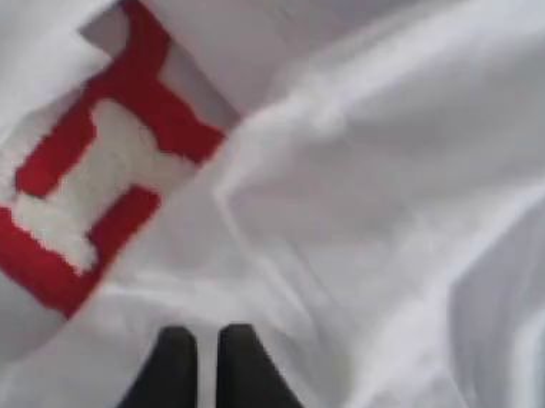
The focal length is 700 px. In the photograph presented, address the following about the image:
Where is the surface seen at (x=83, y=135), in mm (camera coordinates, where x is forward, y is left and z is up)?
(190, 52, 19)

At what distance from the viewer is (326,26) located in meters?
0.185

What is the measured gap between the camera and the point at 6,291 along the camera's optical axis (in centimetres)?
19.1

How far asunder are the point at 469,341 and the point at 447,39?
7.9cm

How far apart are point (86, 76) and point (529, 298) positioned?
13.0cm

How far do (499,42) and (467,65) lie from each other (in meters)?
0.010

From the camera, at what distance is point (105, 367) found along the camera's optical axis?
182mm

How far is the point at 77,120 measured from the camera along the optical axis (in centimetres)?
19.0

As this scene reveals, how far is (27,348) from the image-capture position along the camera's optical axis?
7.53 inches

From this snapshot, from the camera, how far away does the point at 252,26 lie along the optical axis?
18.4cm

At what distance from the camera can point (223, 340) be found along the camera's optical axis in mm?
110

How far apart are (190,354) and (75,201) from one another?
3.97 inches

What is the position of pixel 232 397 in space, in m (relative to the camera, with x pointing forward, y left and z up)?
(0.092, 0.005, -0.025)

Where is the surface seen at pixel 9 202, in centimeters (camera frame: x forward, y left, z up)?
(19.0, 7.3, 0.0)

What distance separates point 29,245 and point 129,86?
5.2cm

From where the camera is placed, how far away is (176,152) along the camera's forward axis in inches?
7.57

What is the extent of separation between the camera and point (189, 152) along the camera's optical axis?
193mm
